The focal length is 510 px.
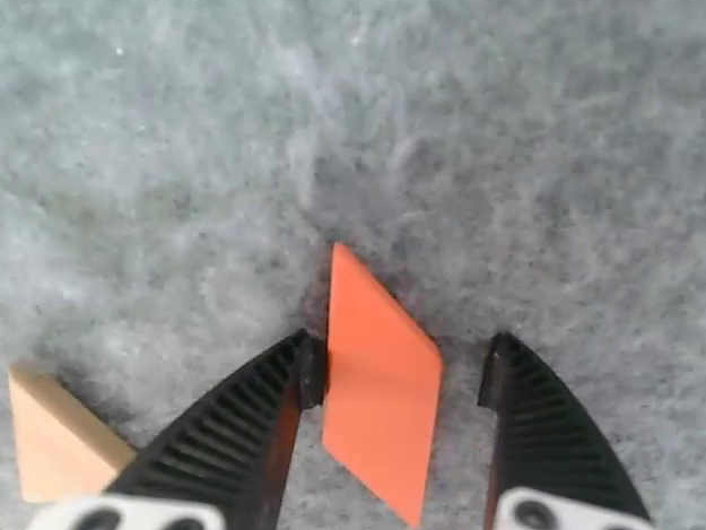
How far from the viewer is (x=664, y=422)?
12.2 centimetres

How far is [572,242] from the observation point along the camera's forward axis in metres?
0.106

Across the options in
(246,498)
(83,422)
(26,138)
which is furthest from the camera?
(83,422)

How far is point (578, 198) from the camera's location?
0.336 feet

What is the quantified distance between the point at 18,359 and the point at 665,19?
0.497ft

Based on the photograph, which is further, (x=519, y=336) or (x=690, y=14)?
(x=519, y=336)

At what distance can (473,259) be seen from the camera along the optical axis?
10.8 centimetres

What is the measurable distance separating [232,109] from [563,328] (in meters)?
0.084

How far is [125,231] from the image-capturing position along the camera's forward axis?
0.351 feet

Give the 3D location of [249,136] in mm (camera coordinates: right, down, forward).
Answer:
(-20, -25, 100)

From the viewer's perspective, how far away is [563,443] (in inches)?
3.47

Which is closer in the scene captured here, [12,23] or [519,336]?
[12,23]

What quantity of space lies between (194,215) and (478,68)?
0.206 ft

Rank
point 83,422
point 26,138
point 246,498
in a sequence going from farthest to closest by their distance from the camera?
1. point 83,422
2. point 26,138
3. point 246,498

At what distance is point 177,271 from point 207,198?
18 mm

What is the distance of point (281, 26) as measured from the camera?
93 mm

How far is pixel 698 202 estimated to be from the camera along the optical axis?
4.03 inches

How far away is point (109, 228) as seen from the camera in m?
0.107

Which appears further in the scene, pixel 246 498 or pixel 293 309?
pixel 293 309

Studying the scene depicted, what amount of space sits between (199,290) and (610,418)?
3.97 inches

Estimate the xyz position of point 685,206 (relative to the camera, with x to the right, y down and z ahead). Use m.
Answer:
(0.068, -0.012, 0.103)

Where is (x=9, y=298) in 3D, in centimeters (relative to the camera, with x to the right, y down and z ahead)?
(-7.5, 0.7, 11.3)

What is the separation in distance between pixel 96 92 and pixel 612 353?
0.121 meters
